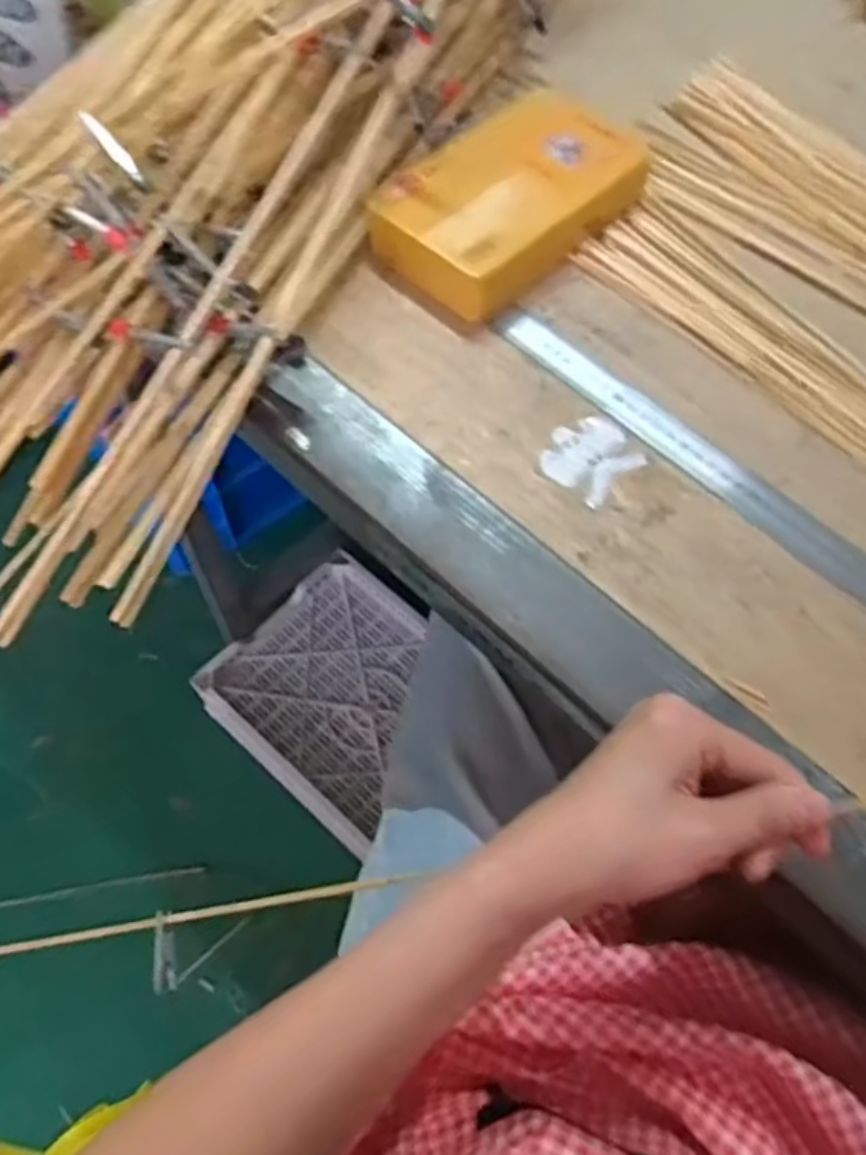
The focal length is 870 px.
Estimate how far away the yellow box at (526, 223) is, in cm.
59.0
